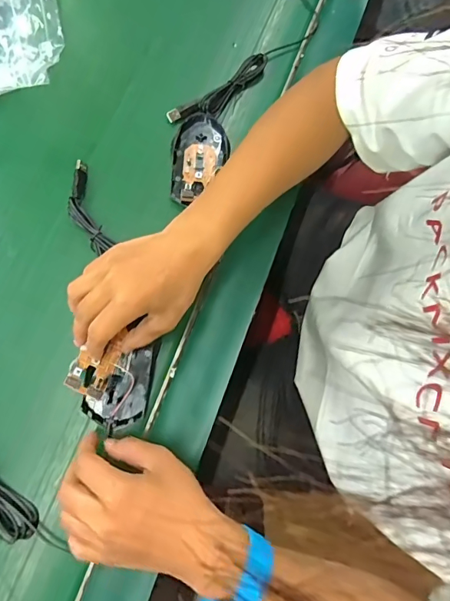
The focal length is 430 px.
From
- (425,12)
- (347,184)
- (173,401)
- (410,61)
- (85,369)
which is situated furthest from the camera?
(425,12)

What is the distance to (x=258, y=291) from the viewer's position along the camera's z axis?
48.2 centimetres

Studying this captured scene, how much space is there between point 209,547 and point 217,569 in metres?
0.014

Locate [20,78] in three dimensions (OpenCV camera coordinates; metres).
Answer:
(-0.250, -0.268, 0.464)

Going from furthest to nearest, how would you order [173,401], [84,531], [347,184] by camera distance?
[347,184] > [173,401] > [84,531]

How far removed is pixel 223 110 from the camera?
49.0cm

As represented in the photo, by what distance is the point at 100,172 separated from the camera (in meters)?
0.488

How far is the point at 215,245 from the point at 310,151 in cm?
12.7

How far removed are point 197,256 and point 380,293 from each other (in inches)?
7.82

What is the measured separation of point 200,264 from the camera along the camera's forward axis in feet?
1.214

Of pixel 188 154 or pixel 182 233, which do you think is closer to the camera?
pixel 182 233

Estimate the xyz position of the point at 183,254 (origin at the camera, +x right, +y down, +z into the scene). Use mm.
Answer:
(-36, -41, 365)

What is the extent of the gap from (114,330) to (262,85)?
0.350 meters

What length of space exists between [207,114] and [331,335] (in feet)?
0.930

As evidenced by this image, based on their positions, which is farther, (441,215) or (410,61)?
(441,215)

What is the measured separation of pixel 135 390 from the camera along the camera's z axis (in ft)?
1.429

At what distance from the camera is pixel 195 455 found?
451 millimetres

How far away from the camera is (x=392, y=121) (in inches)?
13.50

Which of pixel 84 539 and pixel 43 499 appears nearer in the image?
pixel 84 539

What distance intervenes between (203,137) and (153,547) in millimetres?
383

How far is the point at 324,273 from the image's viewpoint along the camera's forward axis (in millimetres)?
568

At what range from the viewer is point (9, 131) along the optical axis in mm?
461

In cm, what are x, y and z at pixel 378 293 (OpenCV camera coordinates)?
(15.0, -1.2, 46.2)
